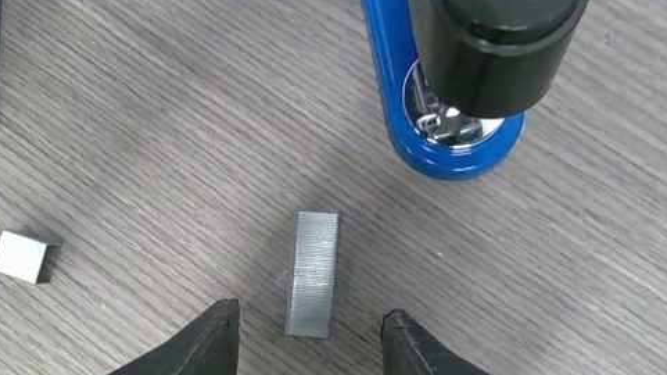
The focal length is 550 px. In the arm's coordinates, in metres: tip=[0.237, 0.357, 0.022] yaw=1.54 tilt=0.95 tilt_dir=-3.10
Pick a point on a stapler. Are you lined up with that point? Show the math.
Stapler: pixel (474, 3)
Going straight down, the gripper lands at: (310, 317)
Offset right in the picture ≈ 0.034 m
Offset up in the picture ≈ 0.054 m
Picture right, in the arm's axes = (cos(yaw), sin(yaw)) = (cos(1.54), sin(1.54)) = (0.031, 1.000)
Picture up, in the arm's axes = (-sin(yaw), cos(yaw)) = (-1.000, 0.031)
Move = offset right · picture right + offset up · picture up = 0.034 · (0.031, 1.000) + 0.054 · (-1.000, 0.031) = (-0.053, 0.036) m
Target = tip + move = (0.237, 0.357) + (-0.053, 0.036) = (0.184, 0.393) m
Distance to move = √((-0.053)² + 0.036²) = 0.064 m
Lined up (within 0.02 m)? 0.064 ≥ 0.02, so no
